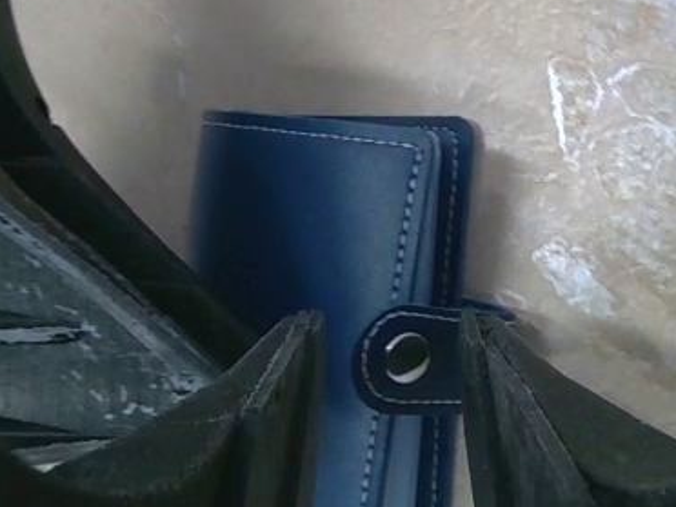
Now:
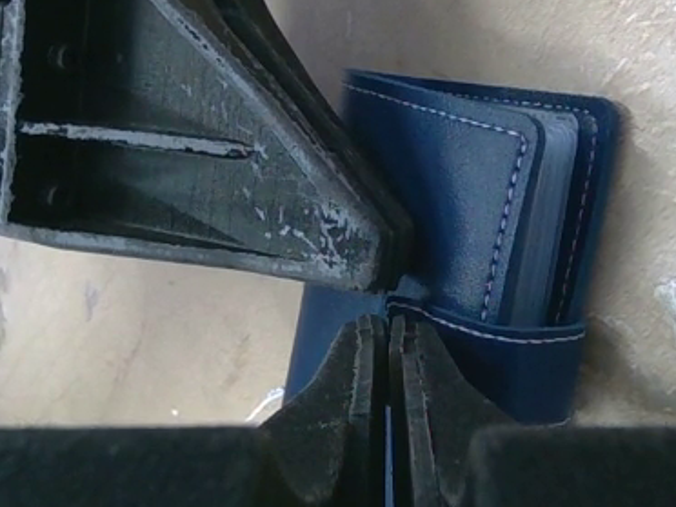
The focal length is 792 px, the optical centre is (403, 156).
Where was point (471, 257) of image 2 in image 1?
[377, 258]
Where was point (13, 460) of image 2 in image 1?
on the gripper
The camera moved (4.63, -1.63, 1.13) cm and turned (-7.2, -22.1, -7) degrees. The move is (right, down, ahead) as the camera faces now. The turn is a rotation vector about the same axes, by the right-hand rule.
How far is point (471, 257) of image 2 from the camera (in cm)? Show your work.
Match in image 1: (377, 258)
Lens distortion: small
Corrected for the turn = (377, 258) rotated by (7.2, 22.1, 7) degrees = (686, 176)
Parallax in x = 686 - 471 = 215 px
Pixels from centre = 686 - 403 = 283 px
Depth = (focal length * move right - pixels from centre * move ahead) / parallax = (792 * 4.63 - 283 * 1.13) / 215 = (3666.96 - 319.79) / 215 = 3347.17 / 215 = 15.6 cm
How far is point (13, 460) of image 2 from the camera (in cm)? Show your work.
Match in image 1: it moves with the camera, so can't triangulate
Estimated depth: about 3.4 cm
